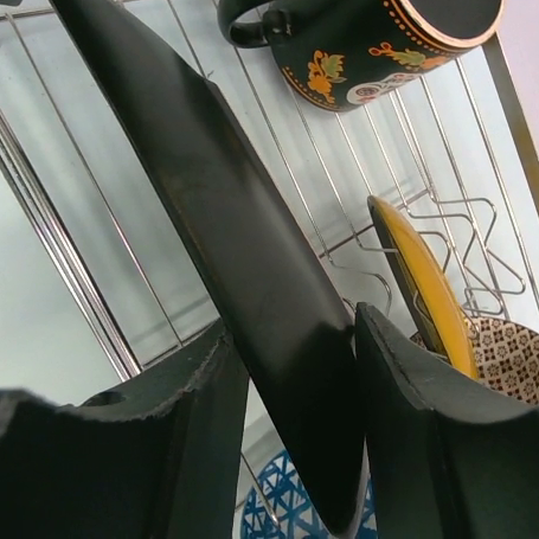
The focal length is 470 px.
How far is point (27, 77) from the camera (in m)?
0.256
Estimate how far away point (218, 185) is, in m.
0.128
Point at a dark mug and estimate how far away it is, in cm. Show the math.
Location: (350, 34)
Endpoints: (229, 40), (485, 40)
Size in pixels = 485 − 229 = 256 px
True size ≈ 14.8 cm
Depth = focal length × true size / size in pixels = 470 × 14.8 / 256 = 27.2 cm
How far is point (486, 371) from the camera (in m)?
0.370
